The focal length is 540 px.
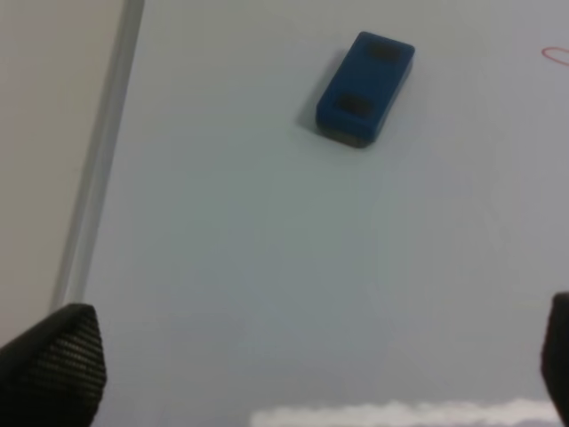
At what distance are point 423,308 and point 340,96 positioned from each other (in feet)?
0.514

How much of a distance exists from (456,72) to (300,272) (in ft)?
0.701

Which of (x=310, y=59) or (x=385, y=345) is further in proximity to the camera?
(x=310, y=59)

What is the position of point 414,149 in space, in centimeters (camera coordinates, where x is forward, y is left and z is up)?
(38.9, -9.4, 4.3)

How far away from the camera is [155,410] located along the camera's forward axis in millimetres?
298

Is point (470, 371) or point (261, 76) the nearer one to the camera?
point (470, 371)

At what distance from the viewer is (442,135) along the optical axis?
396mm

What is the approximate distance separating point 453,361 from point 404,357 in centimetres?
2.8

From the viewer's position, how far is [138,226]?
1.174 feet

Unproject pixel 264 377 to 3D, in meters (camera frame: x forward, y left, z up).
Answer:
(0.306, 0.011, -0.094)

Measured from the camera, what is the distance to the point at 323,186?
0.373 metres

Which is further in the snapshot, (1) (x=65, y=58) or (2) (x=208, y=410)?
(1) (x=65, y=58)

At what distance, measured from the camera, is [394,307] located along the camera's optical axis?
328mm

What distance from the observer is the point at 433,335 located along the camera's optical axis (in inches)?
12.56

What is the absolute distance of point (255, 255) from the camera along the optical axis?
34.6 cm

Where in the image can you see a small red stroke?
[556,55]

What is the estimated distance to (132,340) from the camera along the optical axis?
318 millimetres

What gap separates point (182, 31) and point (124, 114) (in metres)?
0.097
